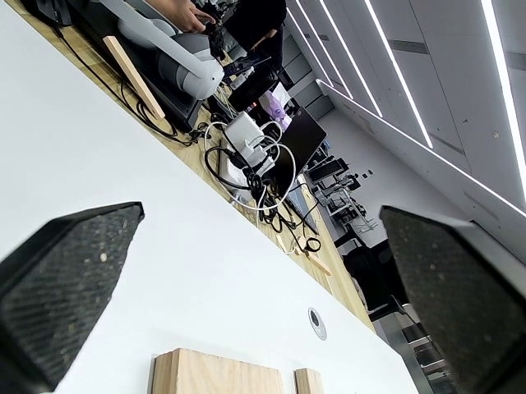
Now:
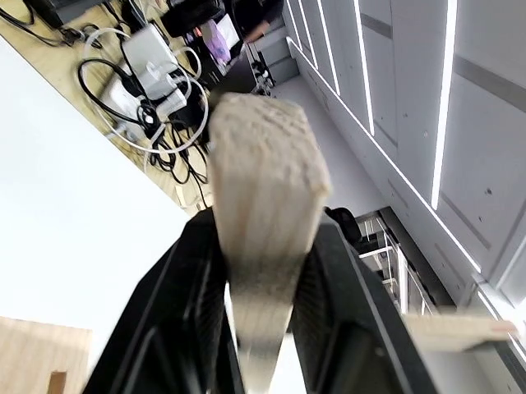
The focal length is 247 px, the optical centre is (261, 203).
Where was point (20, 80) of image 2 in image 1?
[183, 176]
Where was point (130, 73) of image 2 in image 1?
[234, 151]
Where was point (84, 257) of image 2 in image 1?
[248, 305]
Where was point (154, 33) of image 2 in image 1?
[247, 117]
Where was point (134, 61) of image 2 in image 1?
[235, 141]
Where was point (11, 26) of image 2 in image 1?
[167, 139]
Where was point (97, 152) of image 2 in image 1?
[231, 218]
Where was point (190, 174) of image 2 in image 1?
[281, 222]
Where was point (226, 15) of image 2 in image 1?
[278, 83]
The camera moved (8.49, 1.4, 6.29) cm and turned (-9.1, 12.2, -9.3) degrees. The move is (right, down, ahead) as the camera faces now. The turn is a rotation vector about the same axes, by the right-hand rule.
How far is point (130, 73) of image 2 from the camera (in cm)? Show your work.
Same point in image 1: (234, 151)
Lens distortion: small
Corrected for the turn = (234, 151) rotated by (9.1, -12.2, 9.3) degrees = (189, 96)
Parallax in x = 189 − 130 = 59 px
Pixels from centre = 189 − 261 = -72 px
Depth = (focal length × move right − pixels from centre × move ahead) / parallax = (247 × 8.49 − (-72) × 6.29) / 59 = (2097.03 − (-452.88)) / 59 = 2549.91 / 59 = 43.2 cm
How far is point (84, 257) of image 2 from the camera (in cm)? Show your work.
Same point in image 1: (248, 305)
Lens distortion: small
Corrected for the turn = (248, 305) rotated by (9.1, -12.2, 9.3) degrees = (183, 257)
Parallax in x = 183 − 84 = 99 px
Pixels from centre = 183 − 261 = -78 px
Depth = (focal length × move right − pixels from centre × move ahead) / parallax = (247 × 8.49 − (-78) × 6.29) / 99 = (2097.03 − (-490.62)) / 99 = 2587.65 / 99 = 26.1 cm
